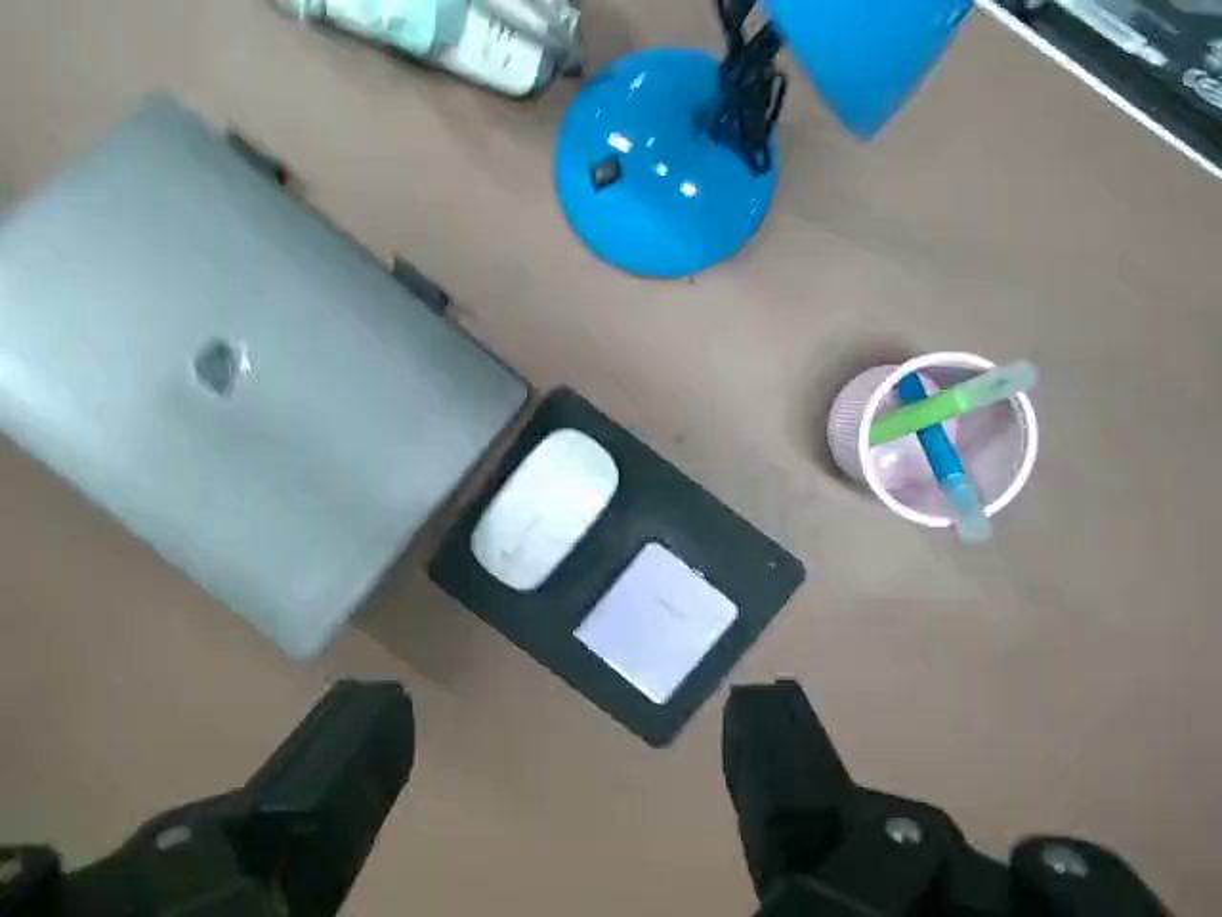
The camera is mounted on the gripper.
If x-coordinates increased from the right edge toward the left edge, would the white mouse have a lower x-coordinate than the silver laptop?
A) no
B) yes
B) yes

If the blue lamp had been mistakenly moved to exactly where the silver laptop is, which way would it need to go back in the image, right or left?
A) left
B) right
B) right

